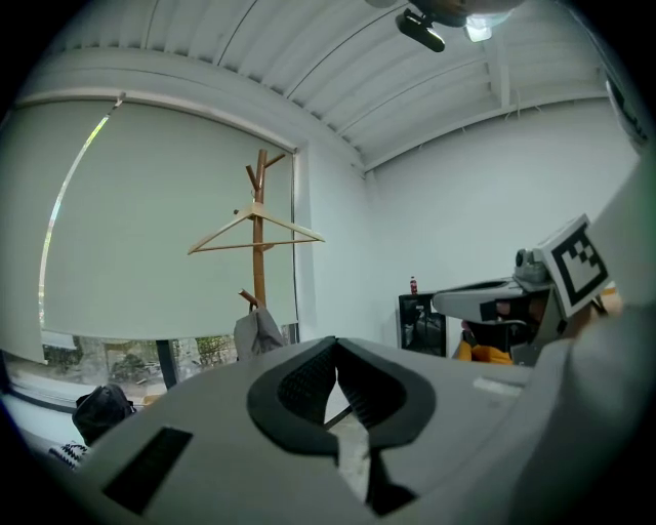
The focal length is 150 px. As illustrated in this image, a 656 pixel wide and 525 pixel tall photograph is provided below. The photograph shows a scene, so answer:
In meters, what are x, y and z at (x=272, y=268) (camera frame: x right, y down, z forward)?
(-0.430, 0.046, 1.096)

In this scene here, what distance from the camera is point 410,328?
120.3 centimetres

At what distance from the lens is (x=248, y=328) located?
0.359m

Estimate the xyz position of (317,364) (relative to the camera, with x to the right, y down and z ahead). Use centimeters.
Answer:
(-0.8, 6.1, 8.2)

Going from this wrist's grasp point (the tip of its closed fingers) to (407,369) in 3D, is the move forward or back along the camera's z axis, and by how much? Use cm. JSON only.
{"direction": "back", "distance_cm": 5.0}

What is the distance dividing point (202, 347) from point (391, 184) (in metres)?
2.552

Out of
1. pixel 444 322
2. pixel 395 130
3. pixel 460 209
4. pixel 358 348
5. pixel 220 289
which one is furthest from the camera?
pixel 395 130

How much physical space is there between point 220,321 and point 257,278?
634mm

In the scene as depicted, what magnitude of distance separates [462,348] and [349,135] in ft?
8.539

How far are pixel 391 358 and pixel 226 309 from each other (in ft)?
3.407

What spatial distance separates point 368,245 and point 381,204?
63.9cm

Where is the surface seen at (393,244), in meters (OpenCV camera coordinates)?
(0.740, -0.205, 1.756)

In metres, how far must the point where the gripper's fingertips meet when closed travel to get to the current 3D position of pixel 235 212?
0.591

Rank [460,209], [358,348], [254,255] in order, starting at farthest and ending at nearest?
[460,209] > [254,255] > [358,348]

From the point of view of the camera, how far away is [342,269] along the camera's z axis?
1.321 m

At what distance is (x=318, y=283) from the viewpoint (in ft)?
3.637

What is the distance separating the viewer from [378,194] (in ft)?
6.325

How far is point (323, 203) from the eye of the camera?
4.278 ft

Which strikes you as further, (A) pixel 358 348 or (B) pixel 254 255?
(B) pixel 254 255

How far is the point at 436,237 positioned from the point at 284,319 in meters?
1.640

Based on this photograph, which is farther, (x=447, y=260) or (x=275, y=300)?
(x=447, y=260)

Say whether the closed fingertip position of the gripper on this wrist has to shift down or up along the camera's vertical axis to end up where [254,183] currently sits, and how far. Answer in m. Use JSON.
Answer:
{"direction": "up", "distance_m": 0.326}

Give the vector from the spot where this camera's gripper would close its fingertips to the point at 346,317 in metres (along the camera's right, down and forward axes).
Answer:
(0.129, 0.412, 1.140)

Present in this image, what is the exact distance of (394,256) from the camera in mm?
1738

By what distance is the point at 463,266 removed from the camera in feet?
4.043

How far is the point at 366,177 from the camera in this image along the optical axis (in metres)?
2.018
